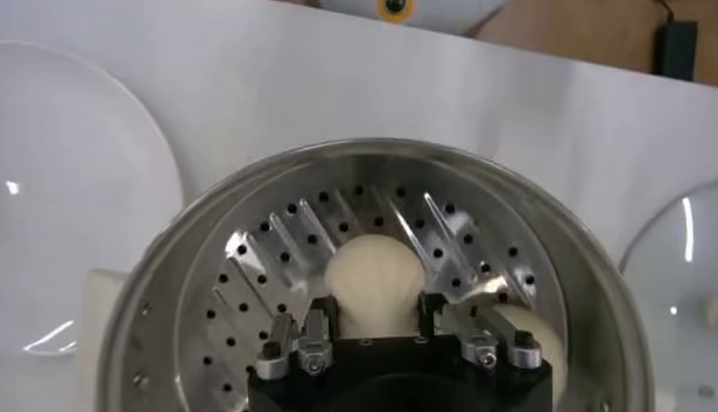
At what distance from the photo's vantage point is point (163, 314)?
25.2cm

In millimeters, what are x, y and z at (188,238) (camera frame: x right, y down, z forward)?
(-99, 19, 222)

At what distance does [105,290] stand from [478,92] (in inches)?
14.28

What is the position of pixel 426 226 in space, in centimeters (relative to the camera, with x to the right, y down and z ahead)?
(4.6, 1.4, 26.3)

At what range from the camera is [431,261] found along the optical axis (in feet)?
0.873

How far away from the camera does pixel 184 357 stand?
0.273 m

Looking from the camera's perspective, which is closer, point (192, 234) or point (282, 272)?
point (192, 234)

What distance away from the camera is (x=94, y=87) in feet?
1.238

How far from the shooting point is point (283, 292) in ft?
0.880

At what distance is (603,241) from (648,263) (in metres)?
0.052

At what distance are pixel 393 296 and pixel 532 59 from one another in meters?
0.315

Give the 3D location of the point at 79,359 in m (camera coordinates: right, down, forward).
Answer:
(-0.170, 0.093, 0.229)

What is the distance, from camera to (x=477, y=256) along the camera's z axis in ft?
0.873

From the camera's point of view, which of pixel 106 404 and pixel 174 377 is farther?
pixel 174 377

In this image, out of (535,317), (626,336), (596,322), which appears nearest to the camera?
(626,336)

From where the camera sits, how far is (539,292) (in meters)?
0.268

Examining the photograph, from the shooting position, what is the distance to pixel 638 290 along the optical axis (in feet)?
1.340

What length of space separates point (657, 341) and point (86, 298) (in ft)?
1.715

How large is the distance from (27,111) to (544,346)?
510mm

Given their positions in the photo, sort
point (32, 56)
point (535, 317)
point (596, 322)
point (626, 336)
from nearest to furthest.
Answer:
1. point (626, 336)
2. point (596, 322)
3. point (535, 317)
4. point (32, 56)

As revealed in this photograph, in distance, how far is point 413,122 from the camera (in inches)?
15.75

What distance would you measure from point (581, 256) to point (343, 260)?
13.5cm

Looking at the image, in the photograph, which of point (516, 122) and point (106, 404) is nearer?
point (106, 404)
